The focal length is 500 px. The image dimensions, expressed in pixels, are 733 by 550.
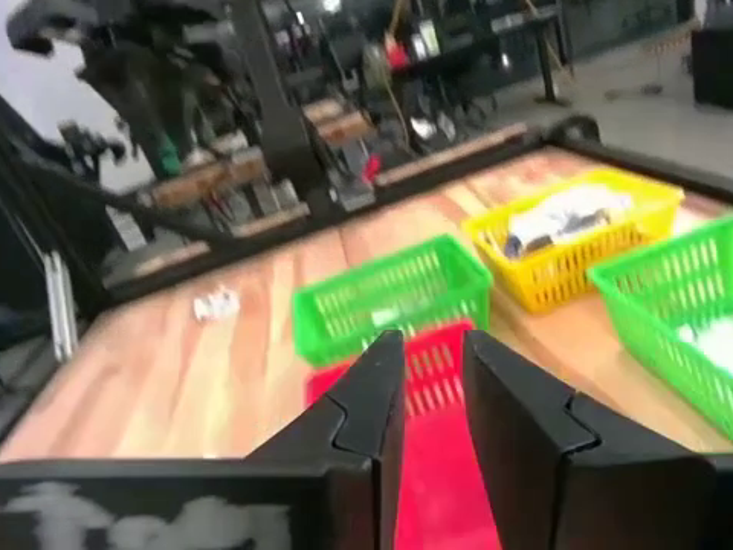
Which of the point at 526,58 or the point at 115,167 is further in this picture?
the point at 526,58

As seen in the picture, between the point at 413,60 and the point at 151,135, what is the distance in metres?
4.104

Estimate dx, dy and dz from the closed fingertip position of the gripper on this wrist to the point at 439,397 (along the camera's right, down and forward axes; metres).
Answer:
(0.031, 0.063, 0.219)

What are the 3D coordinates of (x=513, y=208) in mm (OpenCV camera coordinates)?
(138, -62, 456)

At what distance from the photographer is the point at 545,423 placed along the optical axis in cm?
6.6

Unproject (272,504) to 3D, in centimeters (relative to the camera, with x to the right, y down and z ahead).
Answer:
(-0.6, 1.6, 3.4)

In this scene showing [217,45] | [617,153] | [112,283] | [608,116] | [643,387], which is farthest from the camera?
[608,116]

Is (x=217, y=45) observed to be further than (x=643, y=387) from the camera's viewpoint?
Yes

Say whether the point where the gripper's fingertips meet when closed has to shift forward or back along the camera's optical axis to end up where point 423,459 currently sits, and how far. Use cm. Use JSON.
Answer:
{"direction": "forward", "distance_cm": 19.3}

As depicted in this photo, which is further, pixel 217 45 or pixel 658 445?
pixel 217 45

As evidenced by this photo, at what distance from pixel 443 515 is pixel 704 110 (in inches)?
145.80

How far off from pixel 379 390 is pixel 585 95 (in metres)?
4.773

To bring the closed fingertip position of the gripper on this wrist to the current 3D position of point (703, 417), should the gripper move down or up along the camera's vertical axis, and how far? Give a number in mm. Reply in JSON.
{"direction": "down", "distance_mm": 60}

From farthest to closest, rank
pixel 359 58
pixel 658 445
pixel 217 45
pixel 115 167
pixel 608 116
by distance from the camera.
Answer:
pixel 359 58 → pixel 608 116 → pixel 115 167 → pixel 217 45 → pixel 658 445

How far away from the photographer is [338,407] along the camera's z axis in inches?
2.85

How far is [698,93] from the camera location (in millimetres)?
3211

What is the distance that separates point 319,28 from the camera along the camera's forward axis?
12.833 ft

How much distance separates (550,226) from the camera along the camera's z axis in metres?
0.390

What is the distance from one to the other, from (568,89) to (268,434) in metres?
4.830

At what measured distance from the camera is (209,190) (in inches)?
73.40

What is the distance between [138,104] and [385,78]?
4.013 metres

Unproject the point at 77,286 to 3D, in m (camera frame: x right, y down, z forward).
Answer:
(-0.422, 0.017, 0.750)

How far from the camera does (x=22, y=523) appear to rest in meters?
0.035

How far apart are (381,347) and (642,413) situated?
0.249 meters

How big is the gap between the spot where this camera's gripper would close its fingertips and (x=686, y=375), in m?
0.214

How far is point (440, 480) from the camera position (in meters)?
0.284

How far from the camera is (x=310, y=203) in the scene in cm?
75.3
